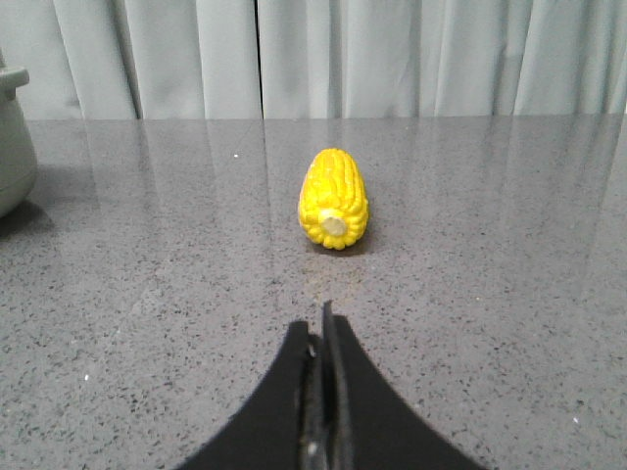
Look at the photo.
<question>Can you tell me the distance from the gripper's fingers to the corn at <333, 198> in millimetres?</question>
<answer>223</answer>
